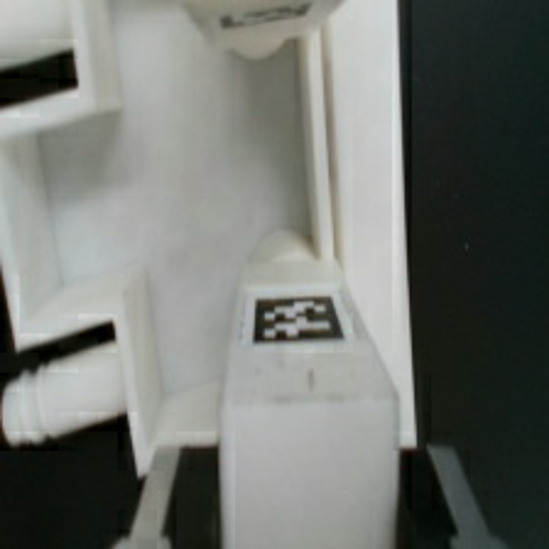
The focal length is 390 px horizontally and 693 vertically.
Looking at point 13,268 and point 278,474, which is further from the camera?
point 13,268

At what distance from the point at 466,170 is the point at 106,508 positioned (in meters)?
0.165

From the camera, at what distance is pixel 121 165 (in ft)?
0.469

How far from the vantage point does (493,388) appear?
16.7cm

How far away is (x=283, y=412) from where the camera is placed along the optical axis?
0.208ft

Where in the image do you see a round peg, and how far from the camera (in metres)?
(50, 405), 0.135 metres

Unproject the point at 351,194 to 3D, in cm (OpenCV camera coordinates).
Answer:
(2.3, -1.3, 12.2)

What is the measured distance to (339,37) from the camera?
0.386ft

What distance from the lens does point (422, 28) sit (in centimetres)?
14.6

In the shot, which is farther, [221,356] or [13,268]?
[221,356]

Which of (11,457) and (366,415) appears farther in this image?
(11,457)

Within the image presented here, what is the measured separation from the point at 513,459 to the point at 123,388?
16.4 cm

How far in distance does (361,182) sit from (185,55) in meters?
0.068

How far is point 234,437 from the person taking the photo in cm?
6.3

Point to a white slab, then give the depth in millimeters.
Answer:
[99, 197], 144 millimeters

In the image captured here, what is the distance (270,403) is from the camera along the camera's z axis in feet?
0.209

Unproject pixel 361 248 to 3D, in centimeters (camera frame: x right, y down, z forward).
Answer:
(2.7, -0.4, 12.4)

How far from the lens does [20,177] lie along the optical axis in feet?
0.418

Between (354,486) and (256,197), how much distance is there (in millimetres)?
93
